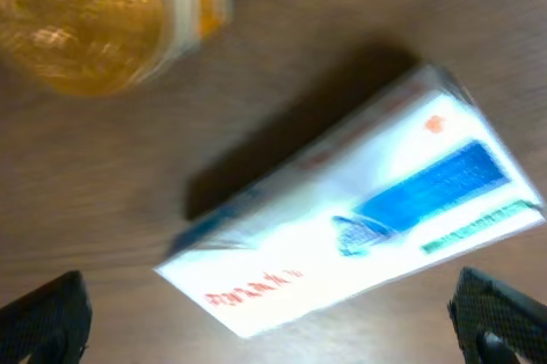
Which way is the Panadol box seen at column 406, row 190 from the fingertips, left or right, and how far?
Right by 36 mm.
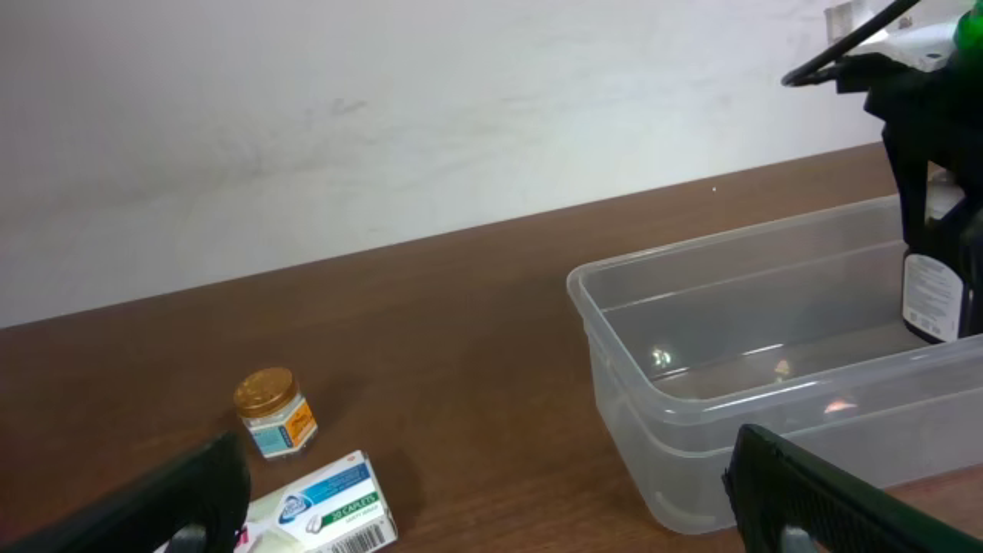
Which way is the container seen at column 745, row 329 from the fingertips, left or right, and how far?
Right by 174 mm.
